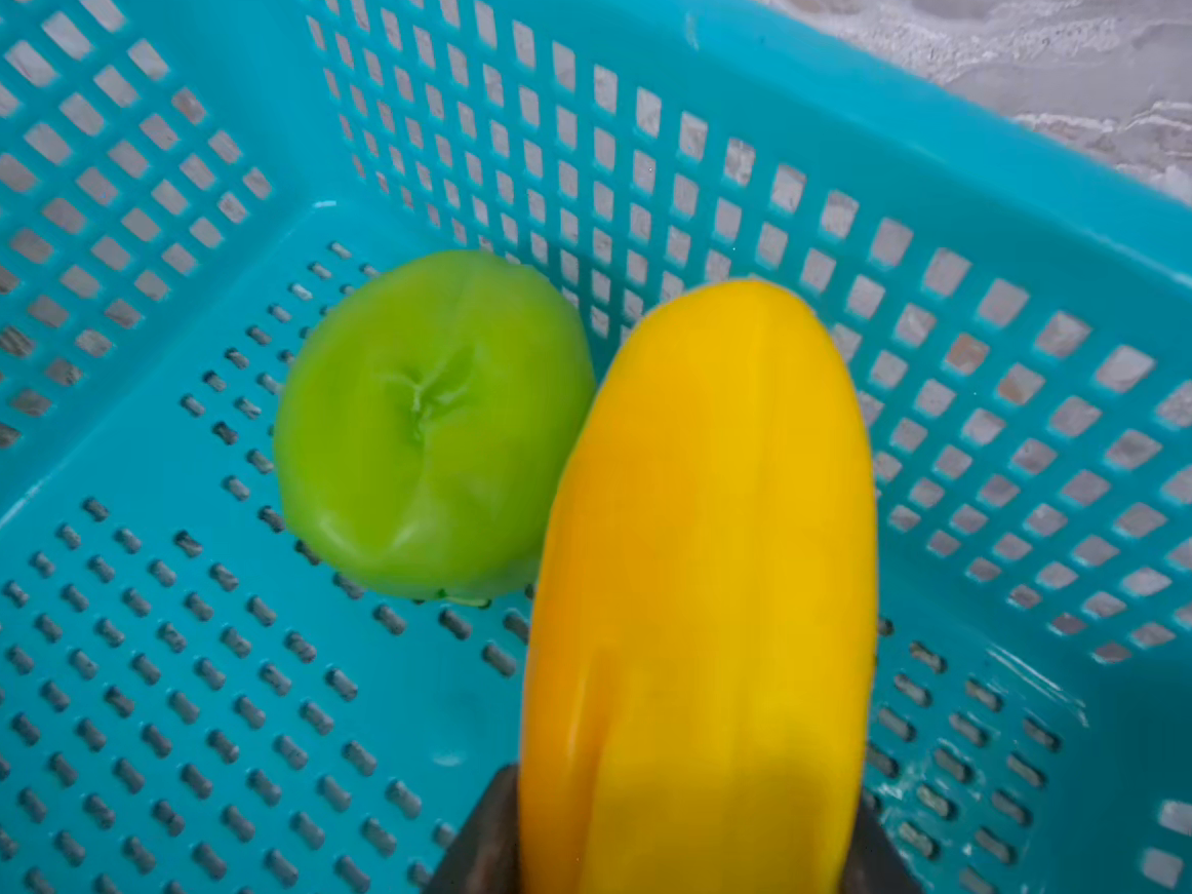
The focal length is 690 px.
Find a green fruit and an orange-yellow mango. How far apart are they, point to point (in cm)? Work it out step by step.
Green fruit: at (433, 428), depth ≈ 13.3 cm
Orange-yellow mango: at (694, 616), depth ≈ 7.5 cm
Offset in the image plane ≈ 5.0 cm
Depth offset = 13.3 - 7.5 = 5.8 cm
Total distance = √(offset in the image plane² + depth offset²) = √(5.0² + 5.8²) = 7.7 cm
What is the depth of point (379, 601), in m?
0.186
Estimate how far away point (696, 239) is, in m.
0.154
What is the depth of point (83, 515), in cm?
19.7
